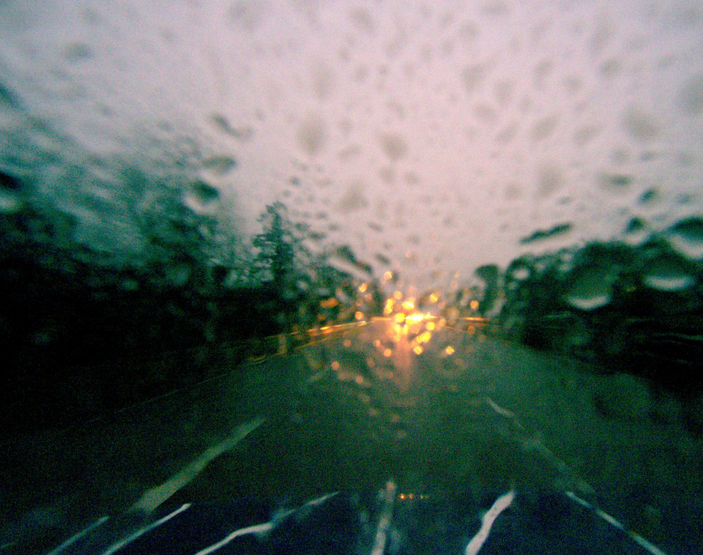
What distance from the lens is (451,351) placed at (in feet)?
47.5

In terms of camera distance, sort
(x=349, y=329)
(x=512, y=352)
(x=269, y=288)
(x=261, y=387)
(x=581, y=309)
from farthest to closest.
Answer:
1. (x=581, y=309)
2. (x=269, y=288)
3. (x=349, y=329)
4. (x=512, y=352)
5. (x=261, y=387)

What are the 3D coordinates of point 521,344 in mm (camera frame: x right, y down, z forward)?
(8155, 3192, 15564)

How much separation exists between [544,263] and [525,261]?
469 cm

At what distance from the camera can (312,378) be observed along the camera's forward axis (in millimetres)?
9692

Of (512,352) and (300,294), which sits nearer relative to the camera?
(512,352)

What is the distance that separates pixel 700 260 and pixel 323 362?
64.3 metres

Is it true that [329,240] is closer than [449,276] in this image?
No

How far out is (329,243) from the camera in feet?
225

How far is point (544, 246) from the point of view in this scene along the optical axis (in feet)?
214

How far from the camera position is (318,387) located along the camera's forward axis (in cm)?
821

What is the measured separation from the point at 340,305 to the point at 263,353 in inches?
2093

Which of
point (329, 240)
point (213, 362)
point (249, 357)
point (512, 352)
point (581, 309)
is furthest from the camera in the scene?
point (329, 240)

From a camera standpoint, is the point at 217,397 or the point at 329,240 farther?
the point at 329,240

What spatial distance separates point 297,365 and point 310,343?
12.1 metres

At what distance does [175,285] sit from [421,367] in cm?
1881

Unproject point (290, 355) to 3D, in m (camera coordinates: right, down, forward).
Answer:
(-2.97, 3.85, 17.09)

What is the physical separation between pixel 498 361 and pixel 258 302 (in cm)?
3921

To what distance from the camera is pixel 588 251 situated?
187 ft

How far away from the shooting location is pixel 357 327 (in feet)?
163

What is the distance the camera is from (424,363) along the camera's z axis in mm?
10971

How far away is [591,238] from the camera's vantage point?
61.6 metres

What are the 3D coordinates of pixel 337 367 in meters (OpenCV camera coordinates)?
(-0.45, 2.98, 11.25)
